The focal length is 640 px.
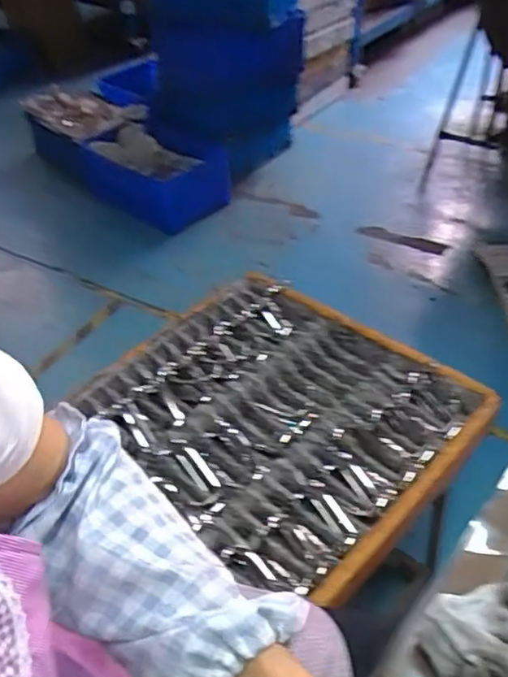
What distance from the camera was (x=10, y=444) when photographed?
34.5 centimetres

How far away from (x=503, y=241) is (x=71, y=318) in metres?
1.63

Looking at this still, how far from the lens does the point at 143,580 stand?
380 millimetres

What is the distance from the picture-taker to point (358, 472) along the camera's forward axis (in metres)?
0.93

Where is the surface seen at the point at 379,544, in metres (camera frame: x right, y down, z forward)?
(0.169, 0.280, 0.818)

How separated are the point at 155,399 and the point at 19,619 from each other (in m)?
0.79

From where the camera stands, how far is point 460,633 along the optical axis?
430 millimetres

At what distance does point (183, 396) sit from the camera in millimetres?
1083

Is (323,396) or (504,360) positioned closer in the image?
(323,396)

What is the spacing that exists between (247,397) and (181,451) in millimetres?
162

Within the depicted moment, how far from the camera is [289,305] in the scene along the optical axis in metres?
1.23

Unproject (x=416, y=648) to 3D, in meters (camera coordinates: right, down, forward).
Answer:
(0.131, 0.253, 0.480)

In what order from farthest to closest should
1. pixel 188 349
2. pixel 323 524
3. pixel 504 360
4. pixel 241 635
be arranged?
pixel 504 360 > pixel 188 349 > pixel 323 524 > pixel 241 635

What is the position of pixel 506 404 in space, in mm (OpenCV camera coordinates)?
(810, 220, 1990)

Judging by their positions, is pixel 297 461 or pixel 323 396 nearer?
pixel 297 461

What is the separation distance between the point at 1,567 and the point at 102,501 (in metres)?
0.13

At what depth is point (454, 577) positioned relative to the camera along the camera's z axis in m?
0.52

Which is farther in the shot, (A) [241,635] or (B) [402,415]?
(B) [402,415]

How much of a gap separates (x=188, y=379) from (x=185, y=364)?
28 millimetres

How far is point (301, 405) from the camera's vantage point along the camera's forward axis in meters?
1.07

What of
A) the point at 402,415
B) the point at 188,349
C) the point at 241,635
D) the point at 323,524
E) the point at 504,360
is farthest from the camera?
the point at 504,360

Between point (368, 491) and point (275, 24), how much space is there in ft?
7.27

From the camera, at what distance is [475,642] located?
42.4 centimetres
